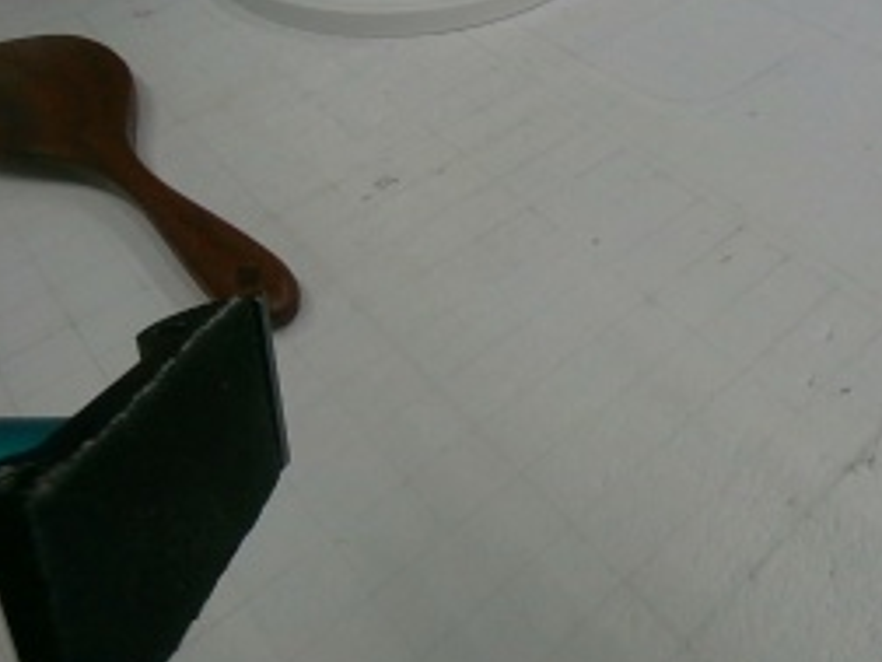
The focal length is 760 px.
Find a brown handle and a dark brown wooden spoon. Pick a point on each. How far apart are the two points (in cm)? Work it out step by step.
Brown handle: pixel (232, 264), depth ≈ 23.8 cm
Dark brown wooden spoon: pixel (26, 106), depth ≈ 29.4 cm
Offset in the image plane ≈ 12.3 cm
Depth offset = 29.4 - 23.8 = 5.6 cm
Total distance = sqrt(offset in the image plane^2 + depth offset^2) = sqrt(12.3^2 + 5.6^2) = 13.5 cm
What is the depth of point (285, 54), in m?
0.341
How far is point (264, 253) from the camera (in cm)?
24.2
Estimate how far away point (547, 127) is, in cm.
30.3
